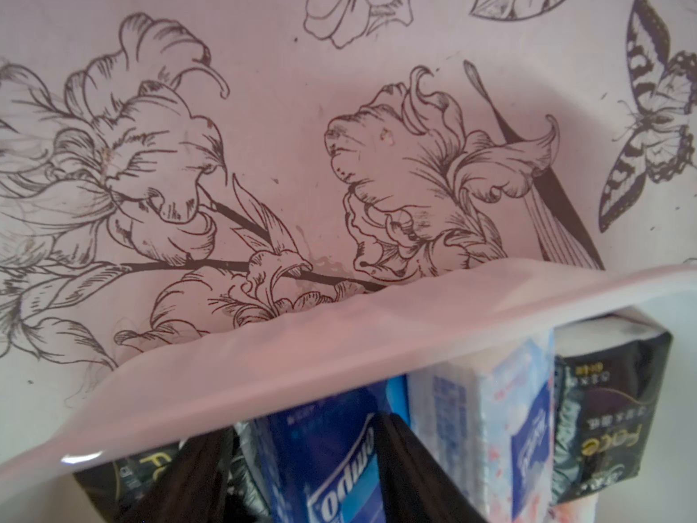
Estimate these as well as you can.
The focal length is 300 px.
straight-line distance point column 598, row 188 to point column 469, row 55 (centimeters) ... 9
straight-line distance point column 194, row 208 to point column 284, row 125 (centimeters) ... 5
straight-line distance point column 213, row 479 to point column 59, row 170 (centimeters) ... 11
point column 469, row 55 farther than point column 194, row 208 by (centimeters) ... 2
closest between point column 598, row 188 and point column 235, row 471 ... point column 235, row 471
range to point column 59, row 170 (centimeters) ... 9
